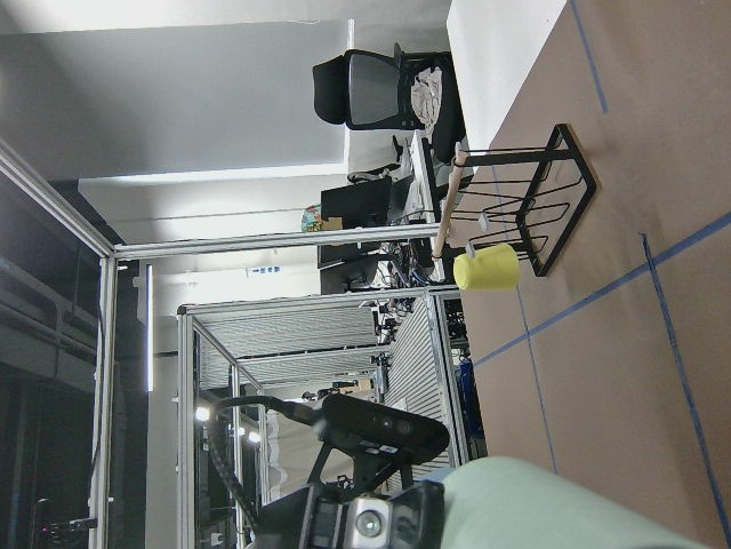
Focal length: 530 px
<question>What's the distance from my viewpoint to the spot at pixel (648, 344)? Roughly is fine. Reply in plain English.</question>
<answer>From the viewpoint of this photo, the spot at pixel (648, 344) is 632 millimeters away.</answer>
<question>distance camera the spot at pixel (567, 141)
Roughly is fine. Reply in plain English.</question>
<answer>The spot at pixel (567, 141) sits 769 millimeters from the camera.</answer>
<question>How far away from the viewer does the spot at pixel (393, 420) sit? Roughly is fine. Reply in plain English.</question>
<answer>Along the camera's viewing axis, the spot at pixel (393, 420) is 345 millimeters out.</answer>
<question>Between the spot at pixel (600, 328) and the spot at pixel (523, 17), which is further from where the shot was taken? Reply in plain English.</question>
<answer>When the spot at pixel (523, 17) and the spot at pixel (600, 328) are compared by camera distance, the farther is the spot at pixel (523, 17).</answer>
